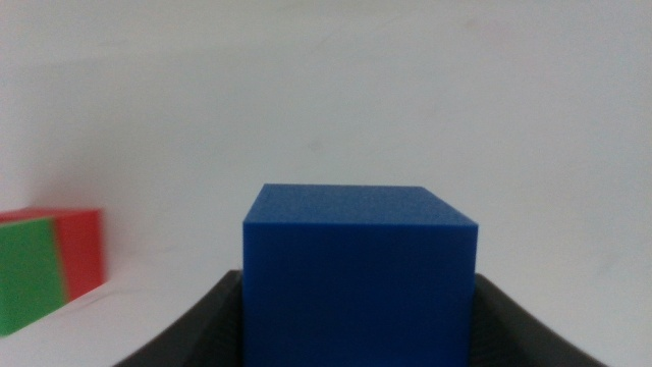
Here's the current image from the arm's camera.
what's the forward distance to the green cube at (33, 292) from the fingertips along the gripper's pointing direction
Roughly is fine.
The forward offset of the green cube at (33, 292) from the gripper's fingertips along the gripper's pointing direction is 11 centimetres.
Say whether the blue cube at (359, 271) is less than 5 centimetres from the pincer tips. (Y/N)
Y
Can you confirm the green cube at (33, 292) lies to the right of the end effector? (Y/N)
N
